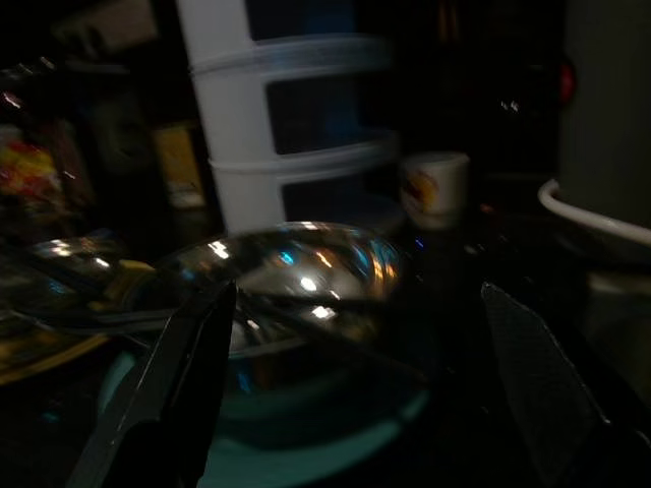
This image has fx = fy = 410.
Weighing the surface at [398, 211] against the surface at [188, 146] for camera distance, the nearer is the surface at [398, 211].
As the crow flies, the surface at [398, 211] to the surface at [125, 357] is 34.3 cm.
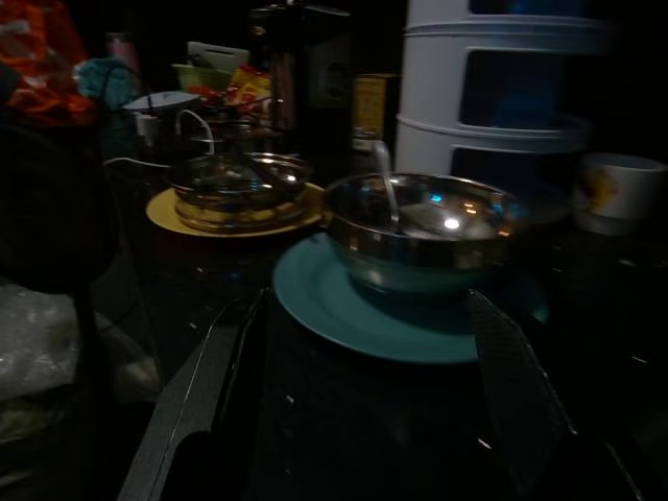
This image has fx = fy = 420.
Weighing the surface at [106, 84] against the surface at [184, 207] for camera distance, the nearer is the surface at [184, 207].
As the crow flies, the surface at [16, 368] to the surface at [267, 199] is 78.9 cm.
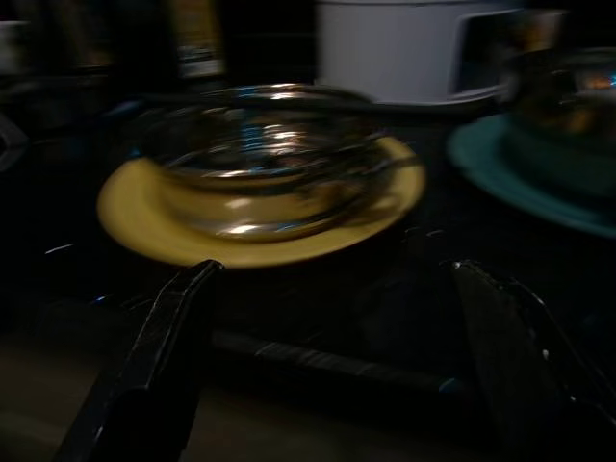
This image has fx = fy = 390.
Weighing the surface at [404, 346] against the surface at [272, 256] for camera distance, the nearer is the surface at [404, 346].
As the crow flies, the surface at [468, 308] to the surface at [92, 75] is 52.8 cm.
